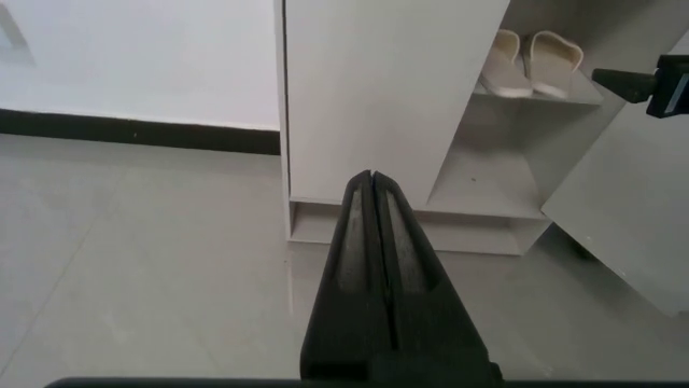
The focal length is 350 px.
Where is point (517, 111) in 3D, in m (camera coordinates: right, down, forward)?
(0.431, -0.218, 0.846)

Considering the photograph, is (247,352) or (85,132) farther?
(85,132)

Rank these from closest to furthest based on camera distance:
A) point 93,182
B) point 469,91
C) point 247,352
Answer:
1. point 469,91
2. point 247,352
3. point 93,182

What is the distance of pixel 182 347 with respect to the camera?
2.074 feet

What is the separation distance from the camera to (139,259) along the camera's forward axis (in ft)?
2.406

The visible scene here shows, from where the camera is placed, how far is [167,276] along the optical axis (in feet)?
2.348

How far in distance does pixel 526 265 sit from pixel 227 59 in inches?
32.87

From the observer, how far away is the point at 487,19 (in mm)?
431

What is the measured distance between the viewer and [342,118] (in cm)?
53.7

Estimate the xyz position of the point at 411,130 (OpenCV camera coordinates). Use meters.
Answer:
(0.112, -0.111, 0.558)

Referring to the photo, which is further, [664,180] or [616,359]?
[616,359]

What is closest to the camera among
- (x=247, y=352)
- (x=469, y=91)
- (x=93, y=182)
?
(x=469, y=91)

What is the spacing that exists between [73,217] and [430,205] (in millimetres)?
786

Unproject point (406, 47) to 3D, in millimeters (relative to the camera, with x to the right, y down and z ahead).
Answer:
(85, -201, 456)

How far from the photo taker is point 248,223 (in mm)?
813

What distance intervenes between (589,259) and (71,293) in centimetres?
114.7

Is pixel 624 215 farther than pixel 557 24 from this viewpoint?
No

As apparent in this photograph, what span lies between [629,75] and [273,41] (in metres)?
0.620

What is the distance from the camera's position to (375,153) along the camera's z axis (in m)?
0.593

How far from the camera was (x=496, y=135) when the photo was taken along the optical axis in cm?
84.1

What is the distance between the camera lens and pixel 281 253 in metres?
0.774

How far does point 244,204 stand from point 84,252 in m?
0.345

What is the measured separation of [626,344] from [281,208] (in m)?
0.802
